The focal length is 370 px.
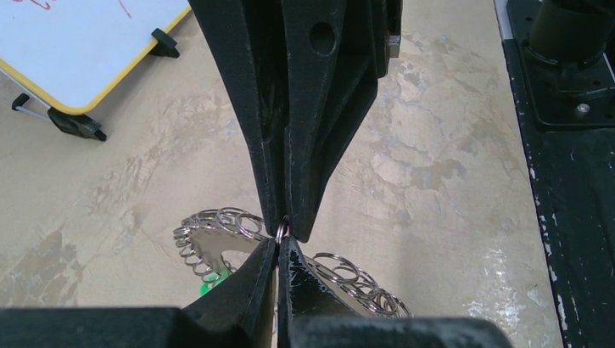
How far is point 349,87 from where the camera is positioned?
145 mm

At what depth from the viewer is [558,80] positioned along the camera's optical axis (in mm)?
347

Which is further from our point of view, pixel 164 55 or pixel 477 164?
pixel 164 55

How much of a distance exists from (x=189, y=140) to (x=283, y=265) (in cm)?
31.5

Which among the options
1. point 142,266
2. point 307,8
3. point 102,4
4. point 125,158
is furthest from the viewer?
point 102,4

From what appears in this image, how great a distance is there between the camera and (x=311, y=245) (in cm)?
30.3

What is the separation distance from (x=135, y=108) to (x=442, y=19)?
38.5 centimetres

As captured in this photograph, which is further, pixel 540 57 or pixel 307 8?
pixel 540 57

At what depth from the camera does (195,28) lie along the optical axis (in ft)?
1.675

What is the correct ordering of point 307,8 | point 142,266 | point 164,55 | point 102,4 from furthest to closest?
point 164,55 > point 102,4 > point 142,266 > point 307,8

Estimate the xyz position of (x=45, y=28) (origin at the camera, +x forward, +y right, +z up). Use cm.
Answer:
(37.3, -27.3, 15.1)

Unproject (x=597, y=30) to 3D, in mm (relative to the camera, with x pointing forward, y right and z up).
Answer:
(321, 250, 123)

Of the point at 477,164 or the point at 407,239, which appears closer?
the point at 407,239

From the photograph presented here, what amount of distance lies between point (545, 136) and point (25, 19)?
512 millimetres

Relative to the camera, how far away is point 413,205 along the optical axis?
1.018 feet

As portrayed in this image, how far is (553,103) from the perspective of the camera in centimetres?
33.5

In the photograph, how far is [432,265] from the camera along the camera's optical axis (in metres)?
0.280

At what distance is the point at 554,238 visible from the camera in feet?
0.905

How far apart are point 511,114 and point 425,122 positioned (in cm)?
8.0

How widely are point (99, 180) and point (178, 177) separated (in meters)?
0.092

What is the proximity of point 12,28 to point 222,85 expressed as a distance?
21.0 centimetres

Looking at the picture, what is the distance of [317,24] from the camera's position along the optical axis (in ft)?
0.352

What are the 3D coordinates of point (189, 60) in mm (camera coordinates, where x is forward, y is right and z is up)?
(472, -153, 147)
